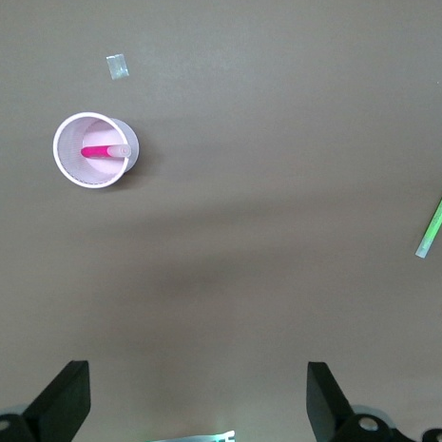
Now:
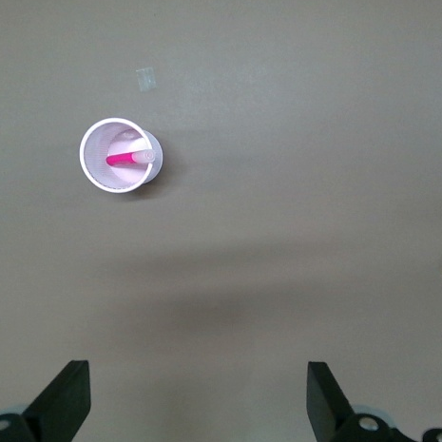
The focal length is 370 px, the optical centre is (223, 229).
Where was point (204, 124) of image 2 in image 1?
[179, 113]
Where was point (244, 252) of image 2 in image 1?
[224, 238]
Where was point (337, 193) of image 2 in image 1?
[314, 178]
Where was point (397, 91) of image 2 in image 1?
[371, 75]
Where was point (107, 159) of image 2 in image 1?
[82, 151]
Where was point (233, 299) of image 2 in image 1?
[215, 284]
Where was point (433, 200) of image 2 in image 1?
[406, 181]
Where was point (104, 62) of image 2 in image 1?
[72, 49]
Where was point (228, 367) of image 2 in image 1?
[212, 347]
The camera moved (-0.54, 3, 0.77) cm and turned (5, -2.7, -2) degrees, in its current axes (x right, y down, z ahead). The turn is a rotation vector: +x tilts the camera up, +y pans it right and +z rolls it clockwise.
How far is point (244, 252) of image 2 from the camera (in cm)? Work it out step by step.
In image 1: (224, 238)
Lens distortion: small
Without the rotation = (224, 238) rotated by (-5, 2.7, 2) degrees = (241, 271)
Disparity in y = 271 - 252 = 19 px
Pixels from centre = 271 - 229 = 42 px
Depth = (focal length * move down - pixels from centre * move ahead) / disparity = (370 * 3 - 42 * 0.77) / 19 = (1110 - 32.34) / 19 = 1077.66 / 19 = 56.7 cm
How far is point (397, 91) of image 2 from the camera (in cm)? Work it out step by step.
In image 1: (371, 75)
Lens distortion: small
Without the rotation = (371, 75) rotated by (-5, 2.7, 2) degrees = (391, 114)
Disparity in y = 114 - 91 = 23 px
Pixels from centre = 114 - 229 = -115 px
Depth = (focal length * move down - pixels from centre * move ahead) / disparity = (370 * 3 - (-115) * 0.77) / 23 = (1110 - (-88.55)) / 23 = 1198.55 / 23 = 52.1 cm
